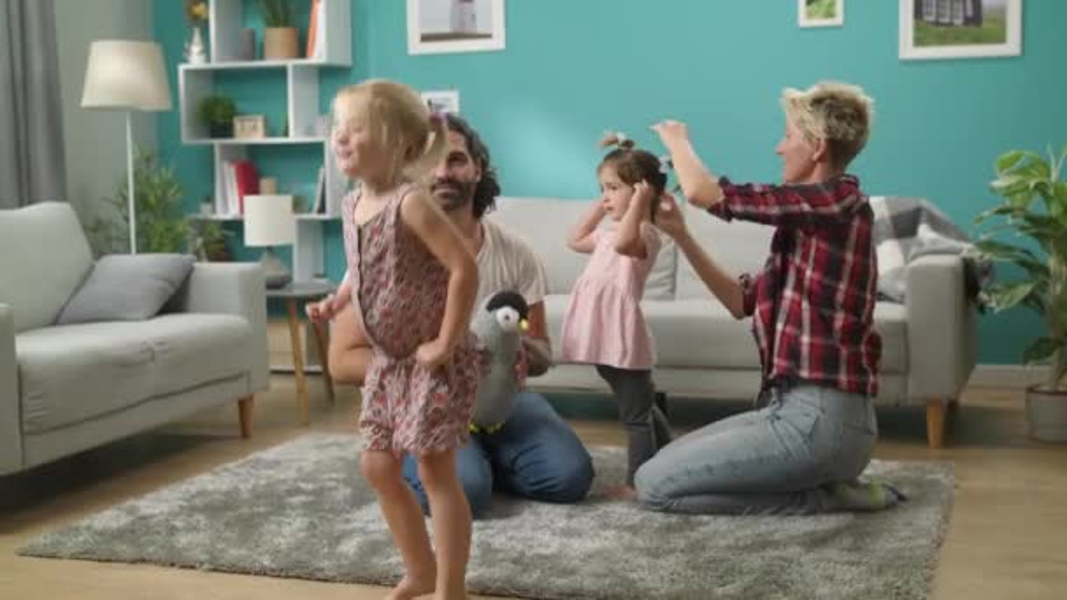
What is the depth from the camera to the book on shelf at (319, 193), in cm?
595.3
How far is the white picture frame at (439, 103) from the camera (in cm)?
582.8
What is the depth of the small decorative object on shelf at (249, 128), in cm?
610.5
